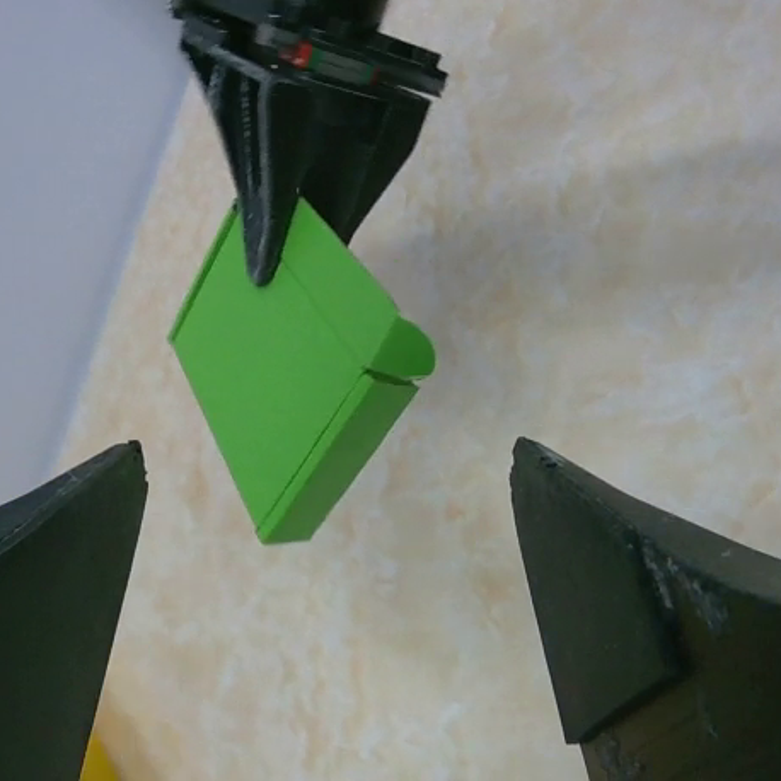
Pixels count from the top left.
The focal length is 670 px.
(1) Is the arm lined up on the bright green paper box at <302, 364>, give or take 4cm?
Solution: no
